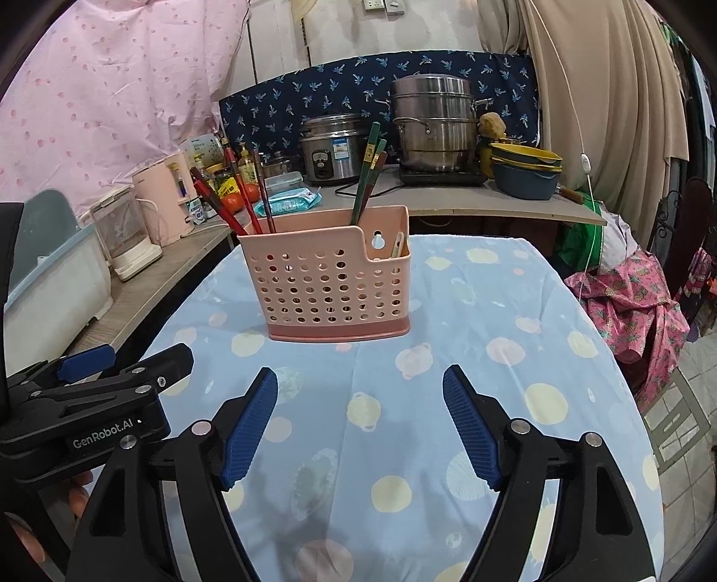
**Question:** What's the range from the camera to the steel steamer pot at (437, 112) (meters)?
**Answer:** 0.653

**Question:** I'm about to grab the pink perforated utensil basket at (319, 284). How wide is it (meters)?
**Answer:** 0.178

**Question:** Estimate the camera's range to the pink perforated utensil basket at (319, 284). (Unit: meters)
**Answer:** 0.298

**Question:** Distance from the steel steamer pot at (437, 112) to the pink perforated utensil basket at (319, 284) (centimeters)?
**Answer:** 69.5

